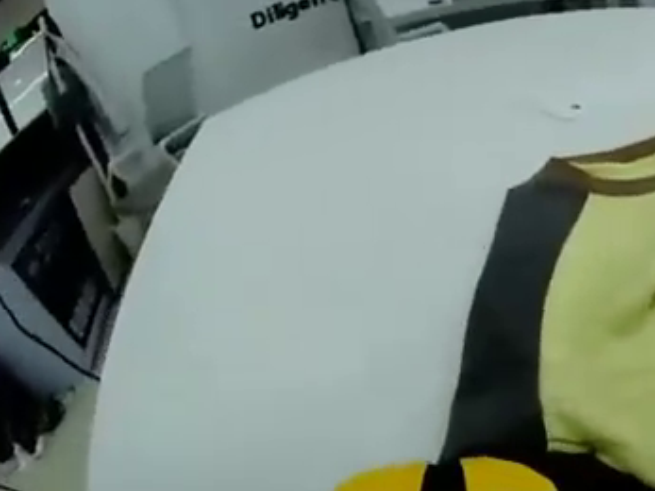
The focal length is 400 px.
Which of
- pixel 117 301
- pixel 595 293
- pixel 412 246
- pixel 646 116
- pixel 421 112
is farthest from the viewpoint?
pixel 117 301

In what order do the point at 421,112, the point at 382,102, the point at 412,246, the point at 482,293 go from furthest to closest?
the point at 382,102 → the point at 421,112 → the point at 412,246 → the point at 482,293

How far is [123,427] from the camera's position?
0.23m

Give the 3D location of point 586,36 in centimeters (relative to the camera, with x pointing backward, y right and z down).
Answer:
(-54.6, 43.6, -40.0)

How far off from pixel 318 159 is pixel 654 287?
0.34 meters

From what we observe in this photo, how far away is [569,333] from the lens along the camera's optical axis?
136 millimetres

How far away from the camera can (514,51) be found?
1.788 feet

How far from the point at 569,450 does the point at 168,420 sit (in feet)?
0.71

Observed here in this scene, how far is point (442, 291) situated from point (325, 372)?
0.08 meters

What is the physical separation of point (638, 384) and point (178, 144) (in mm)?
1773

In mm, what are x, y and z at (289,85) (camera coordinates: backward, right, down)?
(-804, -94, -334)

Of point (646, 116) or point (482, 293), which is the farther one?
point (646, 116)

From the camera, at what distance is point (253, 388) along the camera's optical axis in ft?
0.69

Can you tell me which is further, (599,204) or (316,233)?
(316,233)

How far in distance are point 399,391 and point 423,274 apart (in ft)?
0.25

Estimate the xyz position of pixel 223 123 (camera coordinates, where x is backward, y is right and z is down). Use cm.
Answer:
(-74.9, -21.3, -23.6)

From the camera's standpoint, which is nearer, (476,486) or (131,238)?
(476,486)

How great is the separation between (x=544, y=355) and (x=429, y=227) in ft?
0.45

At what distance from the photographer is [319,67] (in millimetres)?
2291

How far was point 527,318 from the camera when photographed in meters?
0.15

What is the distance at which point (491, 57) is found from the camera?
0.55 m

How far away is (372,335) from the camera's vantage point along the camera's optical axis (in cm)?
20.5

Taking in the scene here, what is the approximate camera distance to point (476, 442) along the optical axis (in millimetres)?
119
